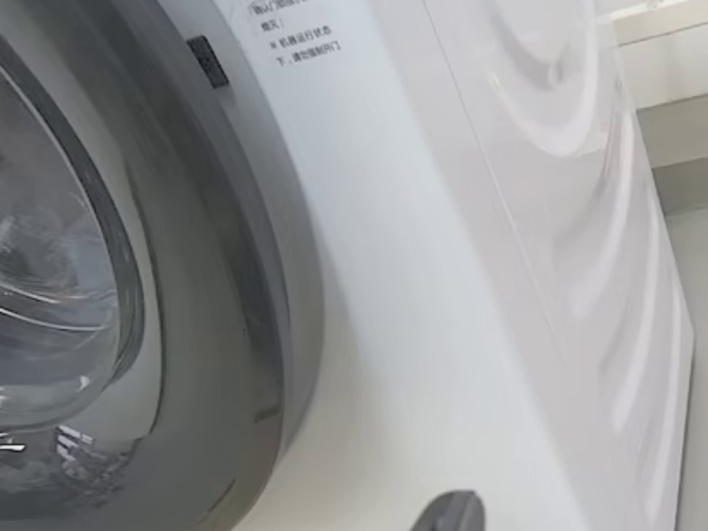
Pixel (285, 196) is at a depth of 15.3 inches.
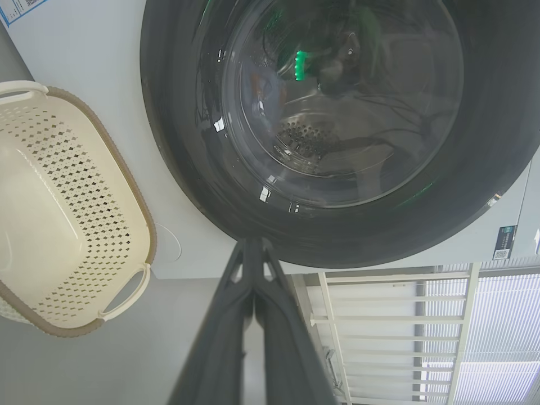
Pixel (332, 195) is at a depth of 15.8 inches.
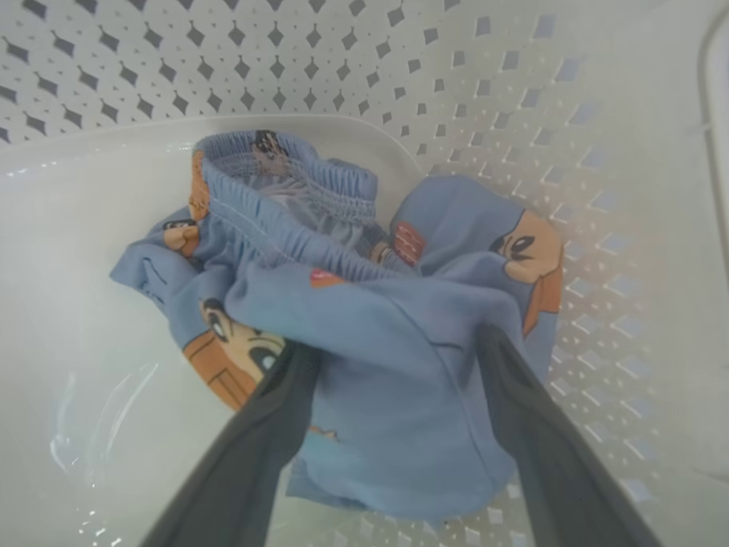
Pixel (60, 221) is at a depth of 6.5 inches.
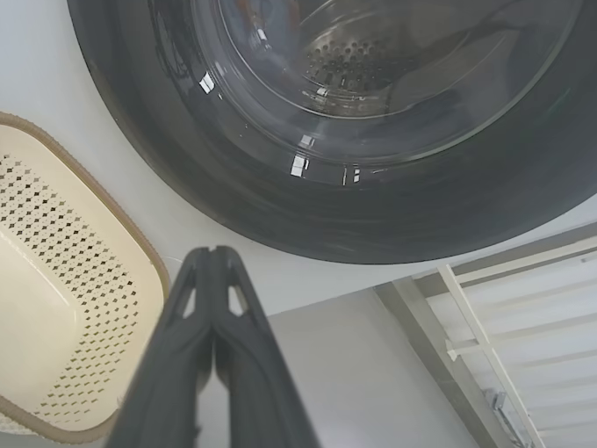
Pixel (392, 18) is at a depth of 13.6 inches.
